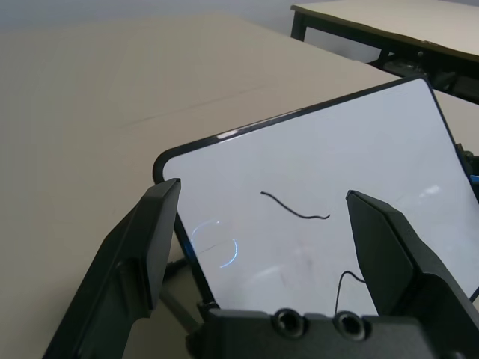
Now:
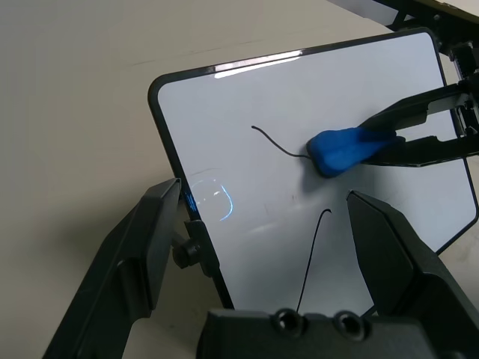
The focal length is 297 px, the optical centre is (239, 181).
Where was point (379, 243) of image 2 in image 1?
on the gripper
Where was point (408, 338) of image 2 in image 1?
on the gripper
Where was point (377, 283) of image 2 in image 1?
on the gripper
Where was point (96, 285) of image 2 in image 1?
on the gripper
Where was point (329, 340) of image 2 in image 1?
on the gripper
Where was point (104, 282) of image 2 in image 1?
on the gripper
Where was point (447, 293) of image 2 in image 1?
on the gripper
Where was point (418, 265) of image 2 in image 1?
on the gripper
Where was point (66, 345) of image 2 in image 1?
on the gripper
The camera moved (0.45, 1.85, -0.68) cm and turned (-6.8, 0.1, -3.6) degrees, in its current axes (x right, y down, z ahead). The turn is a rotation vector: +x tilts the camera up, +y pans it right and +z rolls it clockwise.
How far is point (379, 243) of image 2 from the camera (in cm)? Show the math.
Match in image 1: it moves with the camera, so can't triangulate
Depth ≈ 9.9 cm
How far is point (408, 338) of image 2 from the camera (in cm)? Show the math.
Match in image 1: it moves with the camera, so can't triangulate
Depth ≈ 5.8 cm
